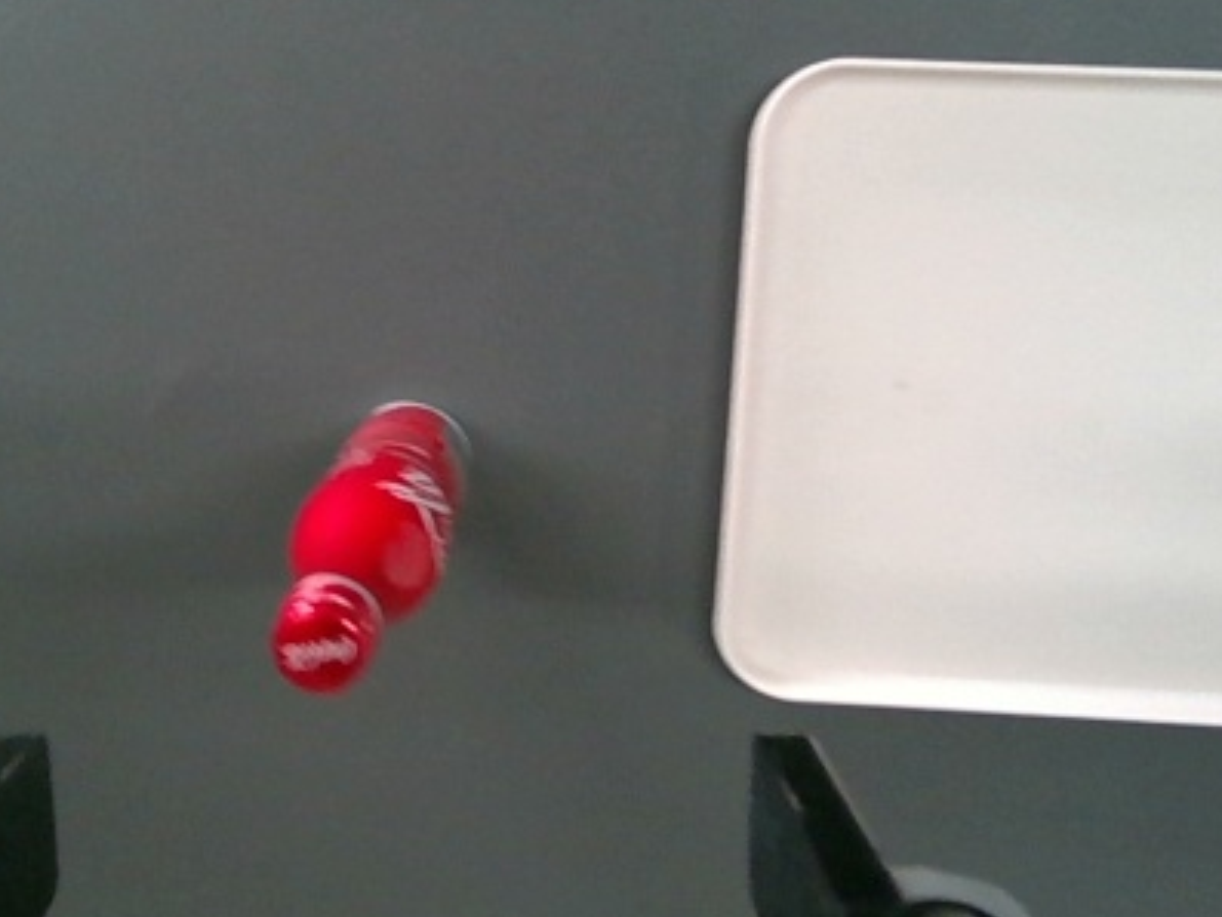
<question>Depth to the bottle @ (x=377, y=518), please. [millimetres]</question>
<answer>Approx. 353 millimetres.</answer>
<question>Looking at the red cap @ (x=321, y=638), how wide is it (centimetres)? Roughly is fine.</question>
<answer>Approx. 3 centimetres.</answer>
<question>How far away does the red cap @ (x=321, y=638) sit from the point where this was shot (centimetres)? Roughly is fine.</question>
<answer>Approx. 31 centimetres.</answer>
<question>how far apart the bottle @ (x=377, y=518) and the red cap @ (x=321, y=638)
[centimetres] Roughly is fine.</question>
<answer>Approx. 5 centimetres.</answer>
